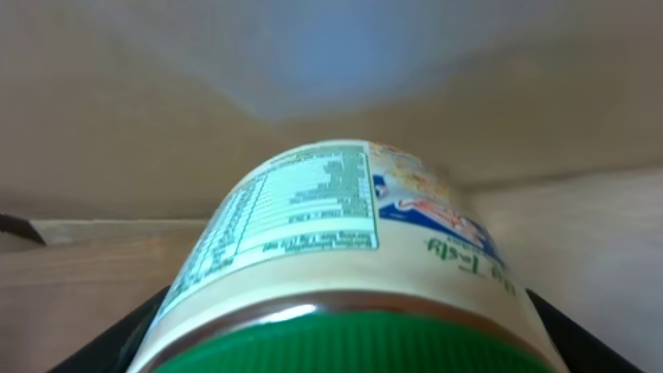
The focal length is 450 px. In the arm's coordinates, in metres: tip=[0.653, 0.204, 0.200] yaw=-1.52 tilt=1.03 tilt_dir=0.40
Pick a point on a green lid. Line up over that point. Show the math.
Green lid: at (331, 368)
Going straight down, the gripper lands at: (355, 310)
Error right in the image ≈ 0.018 m, ignoring height (the point only appears left of the landing spot because of the viewpoint)
Error up in the image ≈ -0.013 m
Image right, in the arm's axes = (cos(yaw), sin(yaw)) = (cos(-1.52), sin(-1.52)) = (0.051, -0.999)
Image up, in the arm's axes = (-sin(yaw), cos(yaw)) = (0.999, 0.051)
Move = error right * image right + error up * image up = 0.018 * (0.051, -0.999) + (-0.013) * (0.999, 0.051) = (-0.012, -0.019) m
New position = tip + move = (0.653, 0.204) + (-0.012, -0.019) = (0.641, 0.185) m
Distance to move = sqrt((-0.012)^2 + (-0.019)^2) = 0.022 m
Lined up already (within 0.02 m)? 0.022 >= 0.02, so no
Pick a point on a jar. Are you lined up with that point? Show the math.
Jar: at (331, 224)
Going straight down, the gripper lands at: (355, 310)
Error right in the image ≈ 0.011 m, ignoring height (the point only appears left of the landing spot because of the viewpoint)
Error up in the image ≈ 0.009 m
Image right, in the arm's axes = (cos(yaw), sin(yaw)) = (cos(-1.52), sin(-1.52)) = (0.051, -0.999)
Image up, in the arm's axes = (-sin(yaw), cos(yaw)) = (0.999, 0.051)
Move = error right * image right + error up * image up = 0.011 * (0.051, -0.999) + 0.009 * (0.999, 0.051) = (0.010, -0.011) m
New position = tip + move = (0.653, 0.204) + (0.010, -0.011) = (0.663, 0.193) m
Distance to move = sqrt(0.010^2 + (-0.011)^2) = 0.015 m
Lined up (within 0.02 m)? 0.015 < 0.02, so yes
